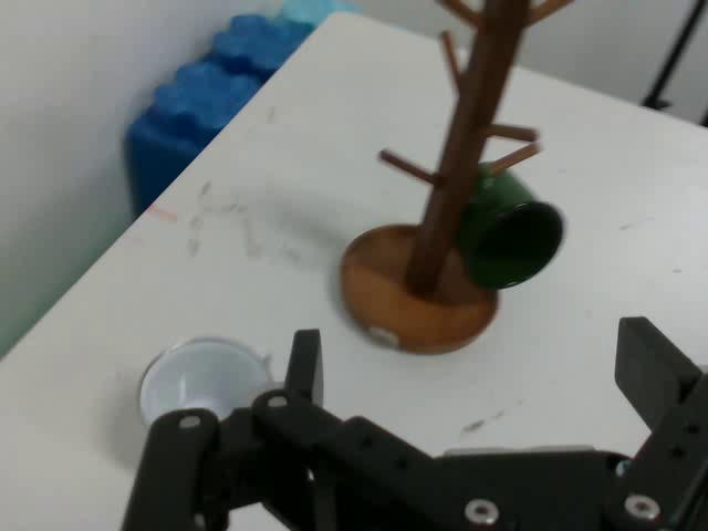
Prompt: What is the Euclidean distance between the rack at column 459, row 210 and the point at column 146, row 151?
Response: 48.3 centimetres

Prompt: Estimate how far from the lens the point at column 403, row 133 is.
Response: 79.8 centimetres

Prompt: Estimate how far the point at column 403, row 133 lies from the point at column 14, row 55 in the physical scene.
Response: 41.3 centimetres

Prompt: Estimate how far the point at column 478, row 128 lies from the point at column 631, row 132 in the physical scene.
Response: 52.1 centimetres

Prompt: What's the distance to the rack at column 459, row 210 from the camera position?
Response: 52.6 centimetres

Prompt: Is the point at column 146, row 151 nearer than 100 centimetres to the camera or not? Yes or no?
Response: yes

